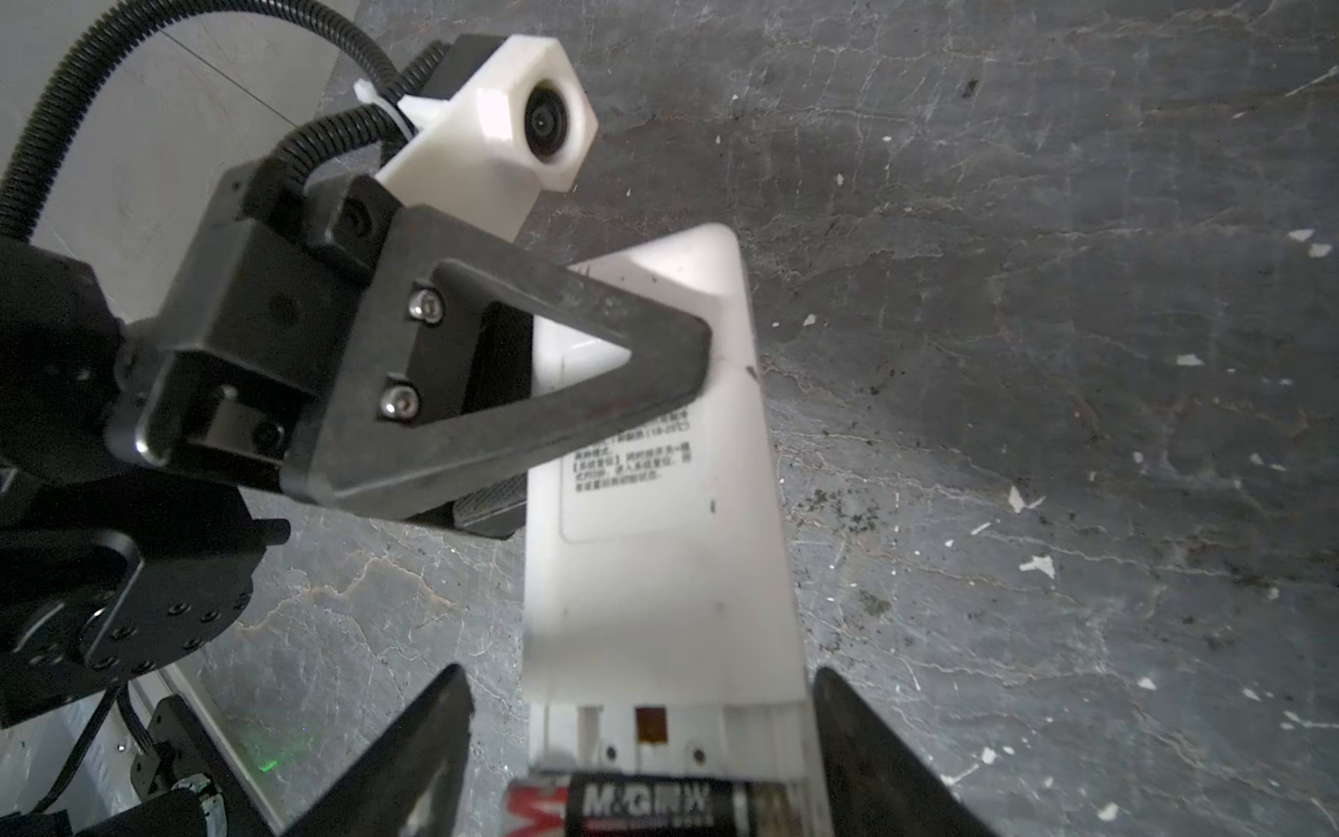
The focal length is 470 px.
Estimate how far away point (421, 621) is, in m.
0.299
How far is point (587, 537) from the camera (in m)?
0.091
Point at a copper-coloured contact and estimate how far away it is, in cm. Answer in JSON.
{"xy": [649, 724], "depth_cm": 7.9}
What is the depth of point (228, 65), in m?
0.430
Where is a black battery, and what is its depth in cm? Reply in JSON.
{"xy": [653, 804], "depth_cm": 7.5}
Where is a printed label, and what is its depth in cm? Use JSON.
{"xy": [630, 464], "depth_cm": 9.3}
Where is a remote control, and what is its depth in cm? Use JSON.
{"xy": [653, 579], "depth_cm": 8.5}
